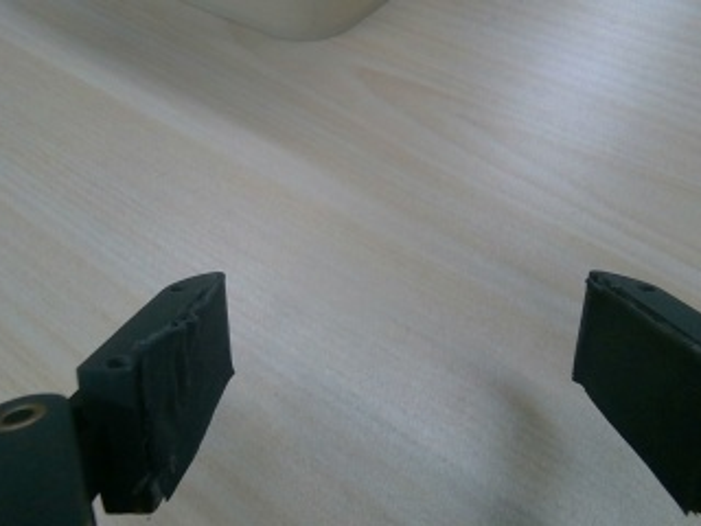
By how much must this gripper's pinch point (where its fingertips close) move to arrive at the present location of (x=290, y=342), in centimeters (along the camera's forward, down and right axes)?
(1.5, 1.5, -2.7)

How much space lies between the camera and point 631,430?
7.9 cm

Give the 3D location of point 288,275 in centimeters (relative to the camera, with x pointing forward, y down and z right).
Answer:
(13.9, 0.3, -1.8)

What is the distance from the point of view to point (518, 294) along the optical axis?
13.4 centimetres

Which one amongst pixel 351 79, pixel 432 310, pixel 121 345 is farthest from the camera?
pixel 351 79

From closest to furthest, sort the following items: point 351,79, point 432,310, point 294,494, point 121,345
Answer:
1. point 121,345
2. point 294,494
3. point 432,310
4. point 351,79

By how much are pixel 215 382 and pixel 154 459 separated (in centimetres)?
2.2

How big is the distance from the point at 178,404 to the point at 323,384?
0.171 ft

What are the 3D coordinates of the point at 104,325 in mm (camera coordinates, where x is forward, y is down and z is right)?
(131, 17, -67)

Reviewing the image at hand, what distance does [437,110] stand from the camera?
17.6cm

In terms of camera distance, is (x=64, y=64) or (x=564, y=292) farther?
(x=64, y=64)

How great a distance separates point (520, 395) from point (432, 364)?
0.023m

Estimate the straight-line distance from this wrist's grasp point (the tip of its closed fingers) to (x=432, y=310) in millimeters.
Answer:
24

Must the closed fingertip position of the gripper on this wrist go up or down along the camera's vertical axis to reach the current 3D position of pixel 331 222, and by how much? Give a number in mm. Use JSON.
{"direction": "up", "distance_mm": 19}

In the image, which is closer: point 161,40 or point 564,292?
point 564,292

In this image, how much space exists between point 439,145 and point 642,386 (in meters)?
0.110

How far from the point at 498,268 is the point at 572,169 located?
0.165ft

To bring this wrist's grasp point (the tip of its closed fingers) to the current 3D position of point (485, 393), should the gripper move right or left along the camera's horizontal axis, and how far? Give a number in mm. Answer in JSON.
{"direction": "right", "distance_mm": 23}

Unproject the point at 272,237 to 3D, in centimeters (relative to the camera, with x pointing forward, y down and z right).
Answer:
(14.6, -0.8, -2.4)

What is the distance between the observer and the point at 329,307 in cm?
13.3

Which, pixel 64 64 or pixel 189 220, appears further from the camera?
pixel 64 64

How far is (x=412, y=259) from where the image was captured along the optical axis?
14.1 cm

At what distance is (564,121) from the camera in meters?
0.172

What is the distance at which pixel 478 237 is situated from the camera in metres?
0.145

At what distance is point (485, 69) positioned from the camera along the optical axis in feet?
0.620

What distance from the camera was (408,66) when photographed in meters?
0.190
